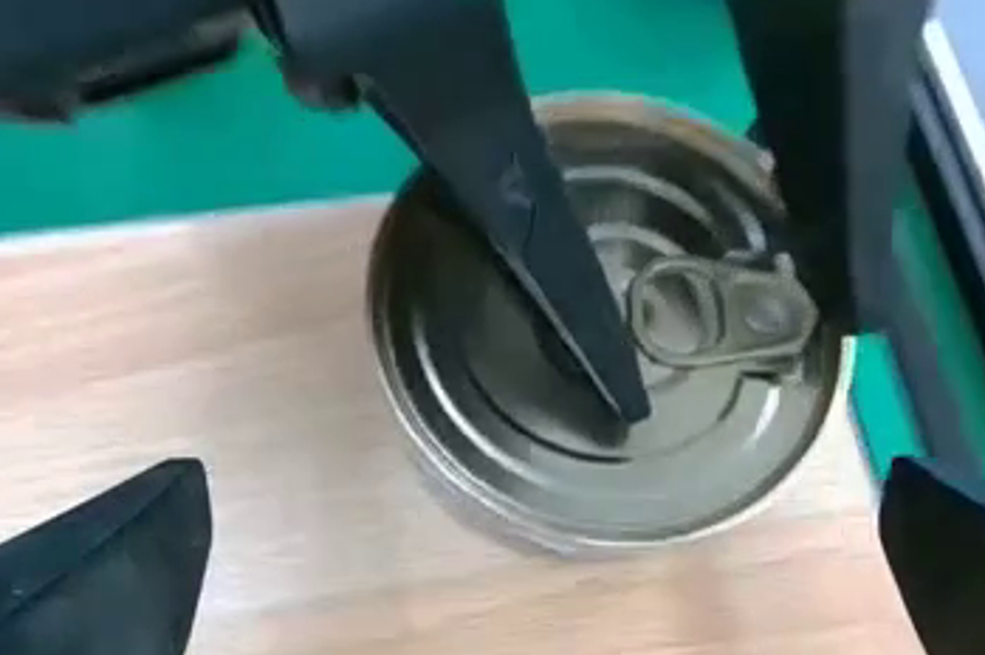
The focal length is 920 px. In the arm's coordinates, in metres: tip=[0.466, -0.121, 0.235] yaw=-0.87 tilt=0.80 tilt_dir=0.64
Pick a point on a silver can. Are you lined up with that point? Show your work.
Silver can: pixel (582, 484)
Going straight down, the gripper lands at: (508, 630)
Gap right in the picture: about 0.008 m
Gap up in the picture: about 0.018 m
Picture right, in the arm's axes = (cos(yaw), sin(yaw)) = (cos(-0.87), sin(-0.87)) = (0.645, -0.764)
Picture up, in the arm's axes = (-sin(yaw), cos(yaw)) = (0.764, 0.645)
Move = gap right * picture right + gap up * picture up = 0.008 * (0.645, -0.764) + 0.018 * (0.764, 0.645) = (0.019, 0.005) m
Goal = tip + move = (0.466, -0.121) + (0.019, 0.005) = (0.485, -0.116) m
Length of the move = sqrt(0.019^2 + 0.005^2) = 0.01965 m
Lined up (within 0.02 m)? 0.01965 < 0.02, so yes
